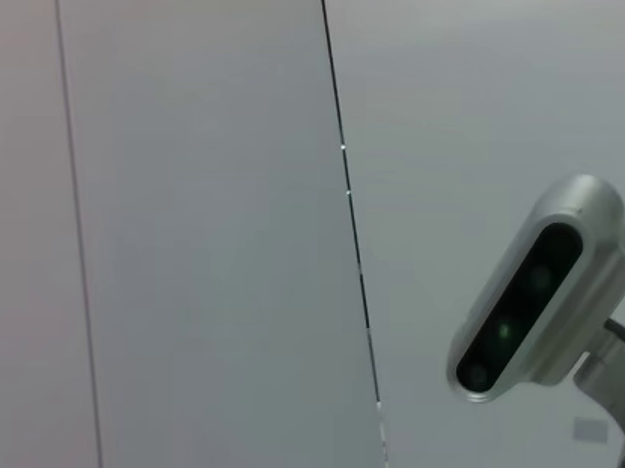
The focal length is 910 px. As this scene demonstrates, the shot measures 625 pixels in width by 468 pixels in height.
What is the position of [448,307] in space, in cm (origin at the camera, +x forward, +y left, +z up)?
(83.6, -12.5, -6.8)

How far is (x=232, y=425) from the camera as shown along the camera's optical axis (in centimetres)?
64.5

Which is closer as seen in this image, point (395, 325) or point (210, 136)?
point (210, 136)

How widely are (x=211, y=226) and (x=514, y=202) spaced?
0.294m

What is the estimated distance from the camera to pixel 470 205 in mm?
831

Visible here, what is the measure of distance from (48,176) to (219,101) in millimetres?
207

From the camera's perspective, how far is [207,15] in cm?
71.6

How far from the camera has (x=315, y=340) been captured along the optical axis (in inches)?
30.51

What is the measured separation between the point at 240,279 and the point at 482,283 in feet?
0.810

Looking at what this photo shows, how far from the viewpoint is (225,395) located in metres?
0.643

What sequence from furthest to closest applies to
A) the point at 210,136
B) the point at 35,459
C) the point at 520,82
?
1. the point at 520,82
2. the point at 210,136
3. the point at 35,459

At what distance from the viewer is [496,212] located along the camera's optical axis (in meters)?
0.822

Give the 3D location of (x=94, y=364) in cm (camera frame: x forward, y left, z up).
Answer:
(53.3, 12.5, -7.6)

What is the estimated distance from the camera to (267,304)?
716mm

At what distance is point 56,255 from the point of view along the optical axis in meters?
0.524

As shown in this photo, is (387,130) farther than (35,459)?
Yes

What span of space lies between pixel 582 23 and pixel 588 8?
1.3 cm

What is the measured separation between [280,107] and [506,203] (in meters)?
0.218

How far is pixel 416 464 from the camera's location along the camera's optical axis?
0.841 metres

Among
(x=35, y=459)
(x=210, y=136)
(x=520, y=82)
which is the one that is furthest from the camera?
(x=520, y=82)

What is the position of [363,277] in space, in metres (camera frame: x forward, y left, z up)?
(0.866, -0.048, -0.041)

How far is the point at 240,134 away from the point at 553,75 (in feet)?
0.936

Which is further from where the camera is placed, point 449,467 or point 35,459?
point 449,467
